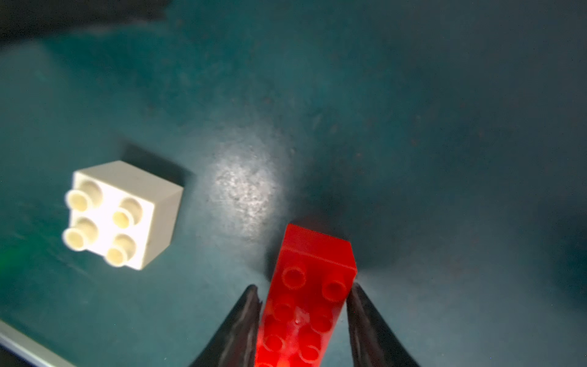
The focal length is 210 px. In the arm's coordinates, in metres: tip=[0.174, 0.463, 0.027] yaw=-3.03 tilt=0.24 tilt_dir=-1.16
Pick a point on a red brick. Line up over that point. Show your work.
Red brick: pixel (314, 253)
Spot straight below the gripper: (298, 297)
Offset right in the picture ≈ 0.007 m
Offset up in the picture ≈ 0.027 m
Picture right, in the arm's axes = (cos(yaw), sin(yaw)) = (cos(-3.03), sin(-3.03)) = (-0.994, -0.111)
Picture up, in the arm's axes = (-sin(yaw), cos(yaw)) = (0.111, -0.994)
Move = offset right * picture right + offset up * picture up = 0.007 * (-0.994, -0.111) + 0.027 * (0.111, -0.994) = (-0.004, -0.028) m
Goal = tip + move = (0.174, 0.463) + (-0.004, -0.028) = (0.170, 0.435) m
Length of the move = sqrt((-0.004)^2 + (-0.028)^2) = 0.028 m
Lined up already (within 0.02 m)? 0.028 >= 0.02, so no
